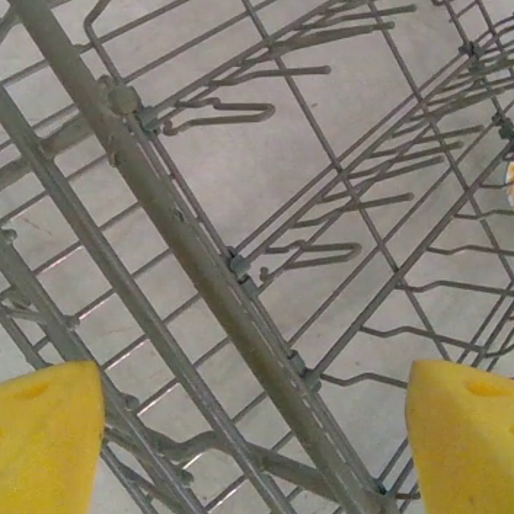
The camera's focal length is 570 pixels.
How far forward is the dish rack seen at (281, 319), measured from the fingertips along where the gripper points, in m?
0.236 m

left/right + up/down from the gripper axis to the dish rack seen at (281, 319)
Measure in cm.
Right 2.2 cm / down 18.5 cm

